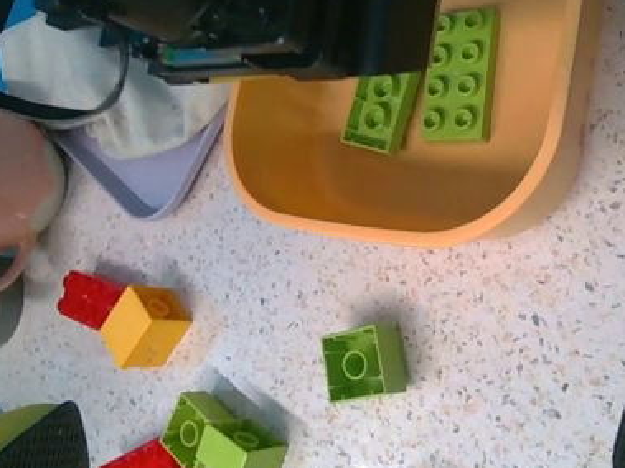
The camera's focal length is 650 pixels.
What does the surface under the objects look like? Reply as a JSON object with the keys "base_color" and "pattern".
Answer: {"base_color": "white", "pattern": "speckled"}
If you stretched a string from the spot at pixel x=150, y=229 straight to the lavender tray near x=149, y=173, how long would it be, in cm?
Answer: That's roughly 3.8 centimetres.
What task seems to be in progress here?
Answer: Sorting toy bricks into a bin
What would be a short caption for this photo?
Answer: Toy bricks on and around a speckled tabletop container
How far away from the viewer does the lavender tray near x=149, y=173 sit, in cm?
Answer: Roughly 44.1 centimetres.
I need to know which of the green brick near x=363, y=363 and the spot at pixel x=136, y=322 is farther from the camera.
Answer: The spot at pixel x=136, y=322 is further away.
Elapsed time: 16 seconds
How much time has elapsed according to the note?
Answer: 16 seconds
